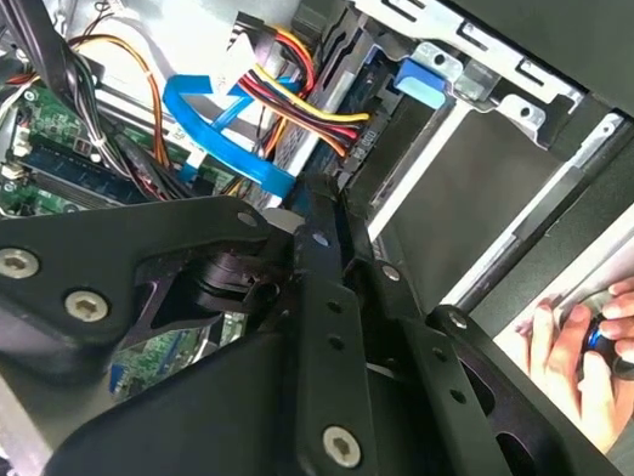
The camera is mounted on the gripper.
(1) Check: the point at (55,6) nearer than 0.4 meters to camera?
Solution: yes
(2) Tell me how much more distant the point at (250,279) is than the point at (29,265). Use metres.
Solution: 0.044
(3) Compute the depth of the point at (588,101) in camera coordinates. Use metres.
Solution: 0.153
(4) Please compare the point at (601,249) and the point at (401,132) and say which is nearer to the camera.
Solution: point at (401,132)
